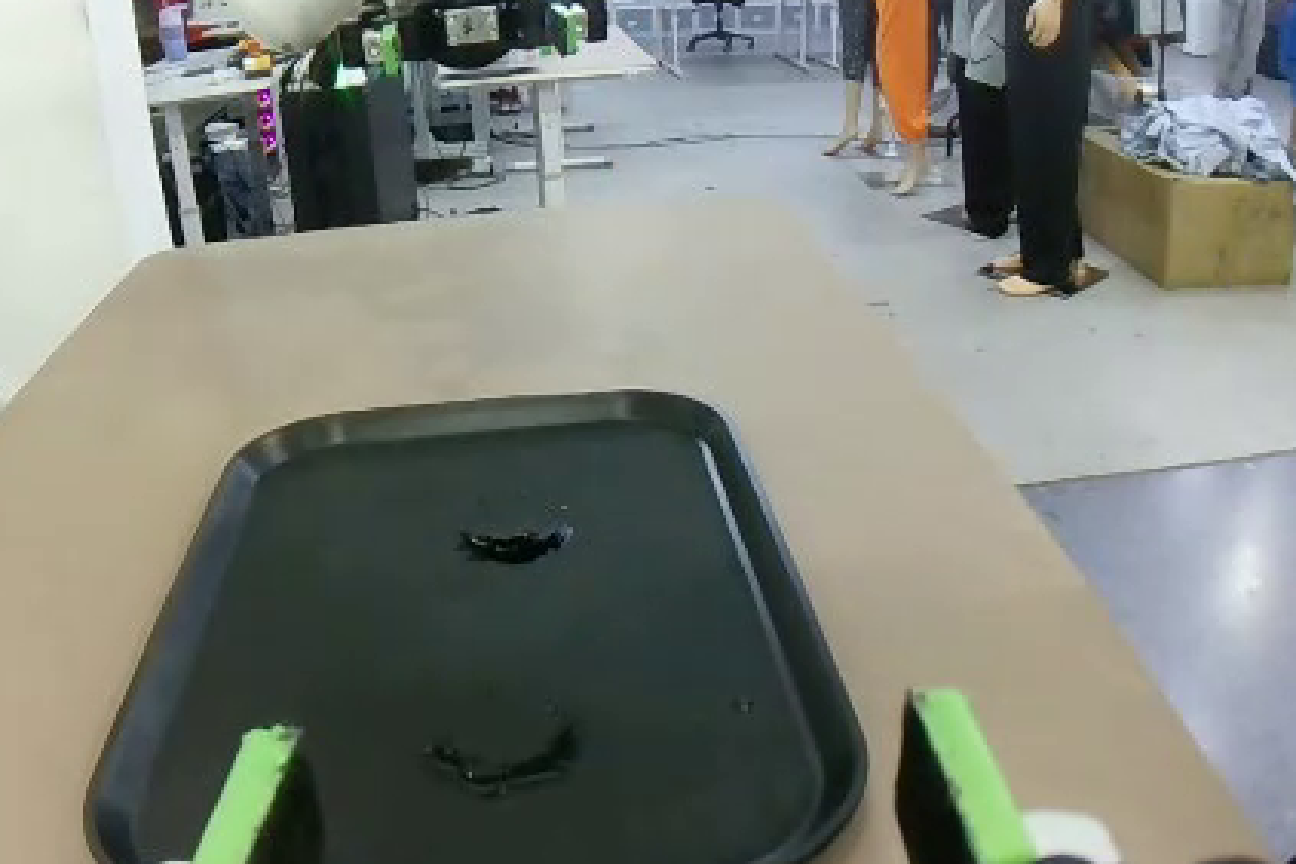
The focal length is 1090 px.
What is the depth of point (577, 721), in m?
0.384
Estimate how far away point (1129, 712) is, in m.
0.350
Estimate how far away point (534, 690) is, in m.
0.401
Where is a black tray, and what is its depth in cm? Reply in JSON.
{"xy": [332, 611], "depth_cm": 45.7}
